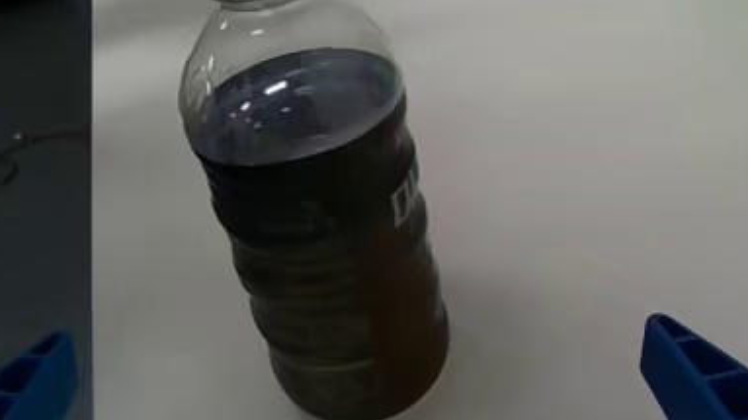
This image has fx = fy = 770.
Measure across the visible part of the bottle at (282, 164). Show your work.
Real size ~ 6.2 cm
Edge pixels: (211, 191), (405, 119)
Size in the image = sqrt((405 - 211)**2 + (191 - 119)**2) = 207 px
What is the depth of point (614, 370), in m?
0.275
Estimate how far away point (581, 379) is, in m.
0.274
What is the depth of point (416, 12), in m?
0.568
